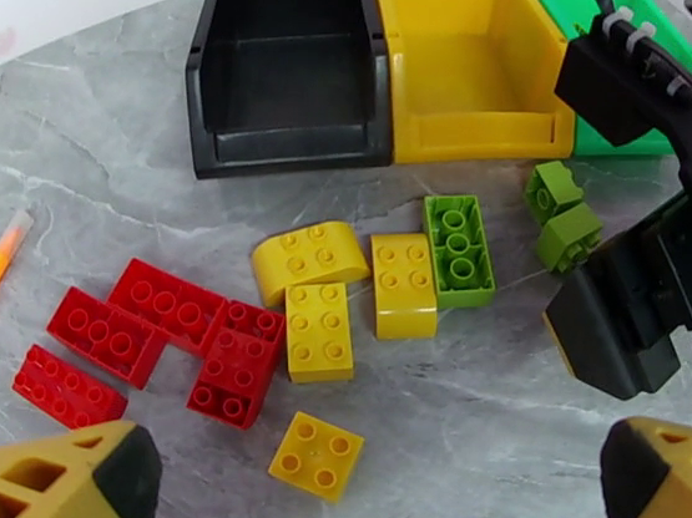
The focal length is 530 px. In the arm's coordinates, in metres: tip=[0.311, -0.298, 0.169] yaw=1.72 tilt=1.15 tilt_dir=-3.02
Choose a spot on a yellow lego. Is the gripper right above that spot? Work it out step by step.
Yellow lego: at (316, 456)
Where the gripper would land: (363, 510)
Error right in the picture ≈ -0.021 m
Error up in the picture ≈ 0.020 m
Picture right, in the arm's axes = (cos(yaw), sin(yaw)) = (cos(1.72), sin(1.72)) = (-0.149, 0.989)
Picture up, in the arm's axes = (-sin(yaw), cos(yaw)) = (-0.989, -0.149)
Move = error right · picture right + error up · picture up = -0.021 · (-0.149, 0.989) + 0.020 · (-0.989, -0.149) = (-0.017, -0.024) m
New position = tip + move = (0.311, -0.298) + (-0.017, -0.024) = (0.294, -0.322) m
Length of the move = √((-0.017)² + (-0.024)²) = 0.029 m
Lined up (within 0.02 m)? 0.029 ≥ 0.02, so no
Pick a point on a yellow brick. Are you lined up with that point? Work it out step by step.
Yellow brick: at (403, 264)
Where the gripper would land: (363, 510)
Error right in the picture ≈ 0.019 m
Error up in the picture ≈ 0.129 m
Picture right, in the arm's axes = (cos(yaw), sin(yaw)) = (cos(1.72), sin(1.72)) = (-0.149, 0.989)
Picture up, in the arm's axes = (-sin(yaw), cos(yaw)) = (-0.989, -0.149)
Move = error right · picture right + error up · picture up = 0.019 · (-0.149, 0.989) + 0.129 · (-0.989, -0.149) = (-0.130, 0.000) m
New position = tip + move = (0.311, -0.298) + (-0.130, 0.000) = (0.181, -0.298) m
Length of the move = √((-0.130)² + 0.000²) = 0.130 m
Lined up (within 0.02 m)? 0.130 ≥ 0.02, so no
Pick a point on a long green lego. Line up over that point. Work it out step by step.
Long green lego: at (454, 227)
Where the gripper would land: (363, 510)
Error right in the picture ≈ 0.051 m
Error up in the picture ≈ 0.157 m
Picture right, in the arm's axes = (cos(yaw), sin(yaw)) = (cos(1.72), sin(1.72)) = (-0.149, 0.989)
Picture up, in the arm's axes = (-sin(yaw), cos(yaw)) = (-0.989, -0.149)
Move = error right · picture right + error up · picture up = 0.051 · (-0.149, 0.989) + 0.157 · (-0.989, -0.149) = (-0.163, 0.027) m
New position = tip + move = (0.311, -0.298) + (-0.163, 0.027) = (0.148, -0.271) m
Length of the move = √((-0.163)² + 0.027²) = 0.165 m
Lined up to begin with (within 0.02 m)? 0.165 ≥ 0.02, so no
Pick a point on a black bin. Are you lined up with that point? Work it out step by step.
Black bin: at (288, 77)
Where the gripper would land: (363, 510)
Error right in the picture ≈ -0.063 m
Error up in the picture ≈ 0.301 m
Picture right, in the arm's axes = (cos(yaw), sin(yaw)) = (cos(1.72), sin(1.72)) = (-0.149, 0.989)
Picture up, in the arm's axes = (-sin(yaw), cos(yaw)) = (-0.989, -0.149)
Move = error right · picture right + error up · picture up = -0.063 · (-0.149, 0.989) + 0.301 · (-0.989, -0.149) = (-0.288, -0.107) m
New position = tip + move = (0.311, -0.298) + (-0.288, -0.107) = (0.023, -0.405) m
Length of the move = √((-0.288)² + (-0.107)²) = 0.307 m
Lined up (within 0.02 m)? 0.307 ≥ 0.02, so no
